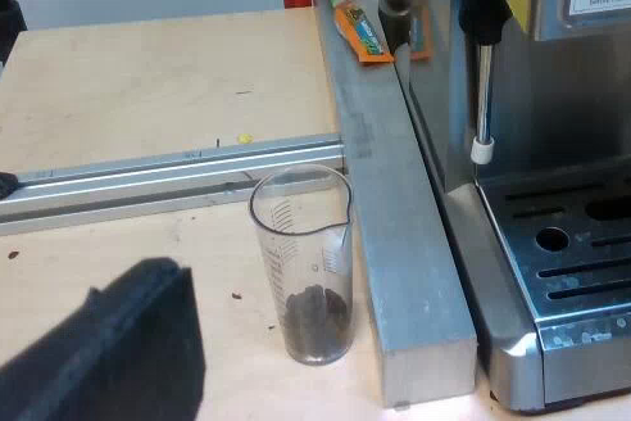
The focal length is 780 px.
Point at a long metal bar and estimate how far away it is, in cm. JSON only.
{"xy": [186, 180], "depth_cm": 53.2}
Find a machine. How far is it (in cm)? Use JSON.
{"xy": [614, 94], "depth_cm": 47.1}
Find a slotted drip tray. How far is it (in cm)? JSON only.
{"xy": [589, 234], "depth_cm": 45.1}
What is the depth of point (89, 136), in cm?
61.1
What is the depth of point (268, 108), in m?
0.639
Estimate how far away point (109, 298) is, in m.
0.101
